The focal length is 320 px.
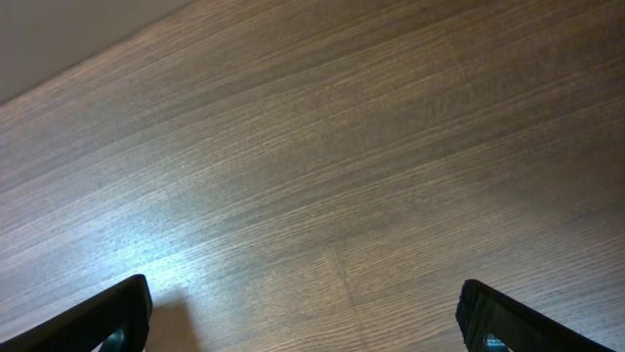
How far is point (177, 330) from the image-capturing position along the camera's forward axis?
307 millimetres

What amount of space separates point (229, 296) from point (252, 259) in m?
0.042

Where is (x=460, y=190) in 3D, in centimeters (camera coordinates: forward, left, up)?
(27.7, -13.2, -1.3)

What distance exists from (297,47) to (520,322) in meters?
0.295

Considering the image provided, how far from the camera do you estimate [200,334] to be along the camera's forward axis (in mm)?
303

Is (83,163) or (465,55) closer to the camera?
(465,55)

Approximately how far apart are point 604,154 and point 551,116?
0.050 m

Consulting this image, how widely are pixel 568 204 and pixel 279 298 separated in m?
0.263

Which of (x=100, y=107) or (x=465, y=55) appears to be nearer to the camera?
(x=465, y=55)

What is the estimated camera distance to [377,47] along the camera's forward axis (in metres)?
0.299

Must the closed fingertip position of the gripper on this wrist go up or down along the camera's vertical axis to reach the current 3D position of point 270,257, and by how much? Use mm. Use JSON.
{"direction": "down", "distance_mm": 43}

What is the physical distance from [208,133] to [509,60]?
0.947 ft

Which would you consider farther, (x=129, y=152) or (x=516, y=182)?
(x=129, y=152)

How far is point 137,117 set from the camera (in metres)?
0.332

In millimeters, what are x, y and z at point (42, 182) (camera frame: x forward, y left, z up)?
(343, 293, -8)

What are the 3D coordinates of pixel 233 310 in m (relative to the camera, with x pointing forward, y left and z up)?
(0.300, 0.072, -0.129)

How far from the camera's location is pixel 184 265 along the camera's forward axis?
12.25 inches

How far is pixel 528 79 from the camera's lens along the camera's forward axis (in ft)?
0.906

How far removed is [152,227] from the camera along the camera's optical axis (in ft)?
1.047

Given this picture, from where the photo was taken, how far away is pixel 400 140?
289 millimetres

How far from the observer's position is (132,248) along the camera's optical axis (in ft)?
1.053

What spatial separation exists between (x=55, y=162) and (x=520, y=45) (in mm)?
482

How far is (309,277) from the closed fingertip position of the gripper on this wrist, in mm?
205

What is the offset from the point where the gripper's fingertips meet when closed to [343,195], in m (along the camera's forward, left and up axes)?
(0.198, -0.031, 0.016)

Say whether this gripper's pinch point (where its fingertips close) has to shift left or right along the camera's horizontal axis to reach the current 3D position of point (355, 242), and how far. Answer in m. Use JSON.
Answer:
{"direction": "right", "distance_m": 0.042}
